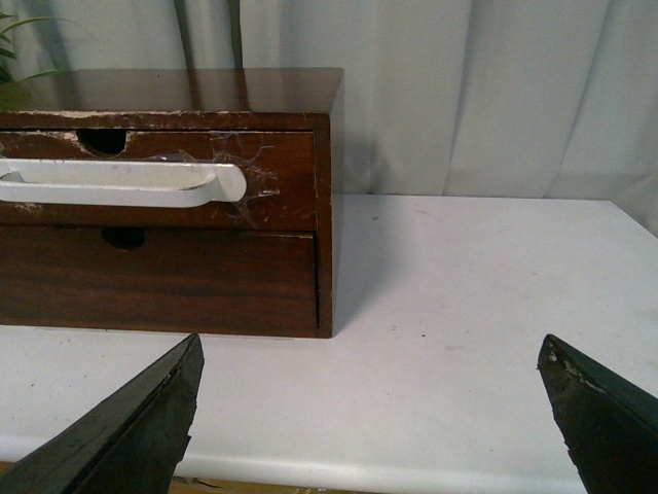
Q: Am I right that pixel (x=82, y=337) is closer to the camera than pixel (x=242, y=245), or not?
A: Nope
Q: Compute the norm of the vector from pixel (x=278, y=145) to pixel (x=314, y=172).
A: I get 1.3 inches.
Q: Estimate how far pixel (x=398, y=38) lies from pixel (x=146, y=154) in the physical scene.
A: I'd say 15.0 inches.
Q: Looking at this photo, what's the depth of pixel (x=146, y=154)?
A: Estimated at 12.0 inches.
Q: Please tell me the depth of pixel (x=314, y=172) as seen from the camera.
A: Somewhere near 11.9 inches.
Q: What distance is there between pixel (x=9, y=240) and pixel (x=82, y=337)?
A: Just about 4.3 inches.
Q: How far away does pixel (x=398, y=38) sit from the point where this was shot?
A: Around 20.9 inches.
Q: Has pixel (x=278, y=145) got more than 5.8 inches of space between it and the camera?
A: Yep
